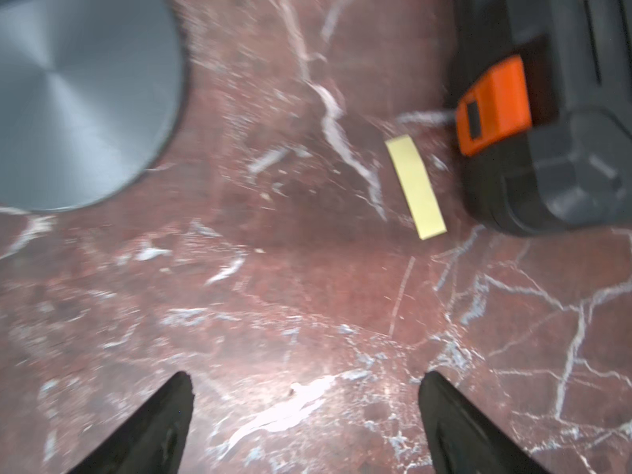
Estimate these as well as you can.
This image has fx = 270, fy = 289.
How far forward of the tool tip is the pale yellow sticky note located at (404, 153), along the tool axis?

5.9in.

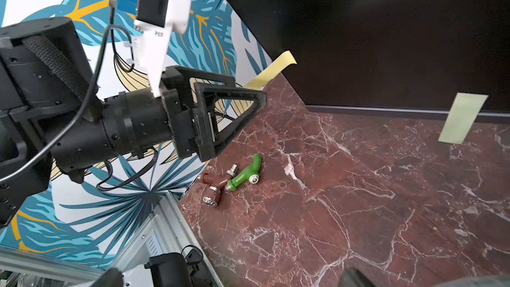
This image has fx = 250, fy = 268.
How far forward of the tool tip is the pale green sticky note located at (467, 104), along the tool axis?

5.9in.

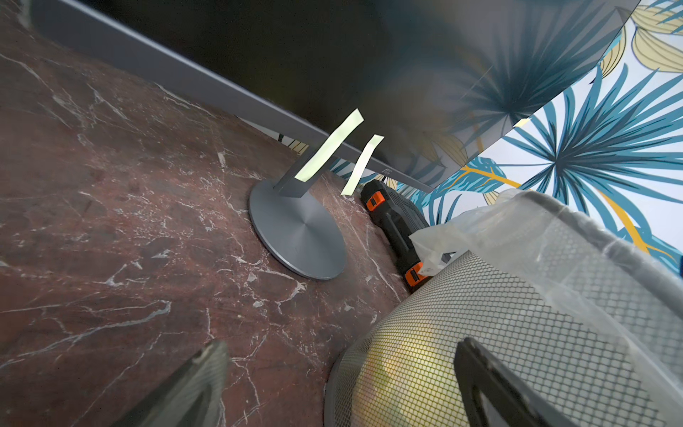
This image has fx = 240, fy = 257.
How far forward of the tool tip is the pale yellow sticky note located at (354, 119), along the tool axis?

6.1in.

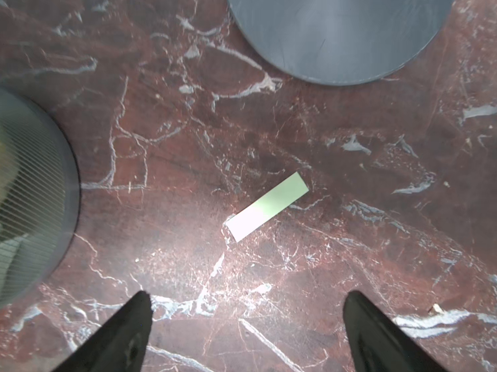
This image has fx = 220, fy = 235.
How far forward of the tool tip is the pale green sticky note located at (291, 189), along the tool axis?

4.3in.

